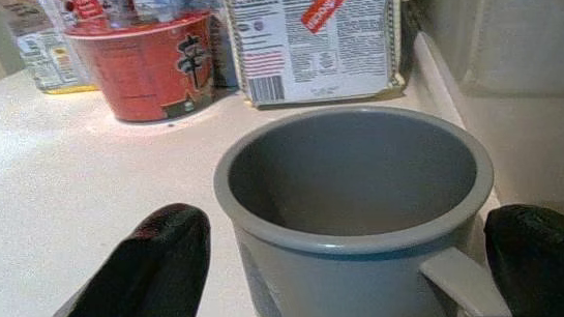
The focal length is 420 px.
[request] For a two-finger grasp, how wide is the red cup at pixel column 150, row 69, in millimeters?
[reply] approximately 99 millimeters
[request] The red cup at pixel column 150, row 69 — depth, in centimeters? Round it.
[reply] approximately 35 centimeters
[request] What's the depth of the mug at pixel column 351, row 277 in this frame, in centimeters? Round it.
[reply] approximately 10 centimeters
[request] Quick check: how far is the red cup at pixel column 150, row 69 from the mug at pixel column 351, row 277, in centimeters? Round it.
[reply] approximately 31 centimeters
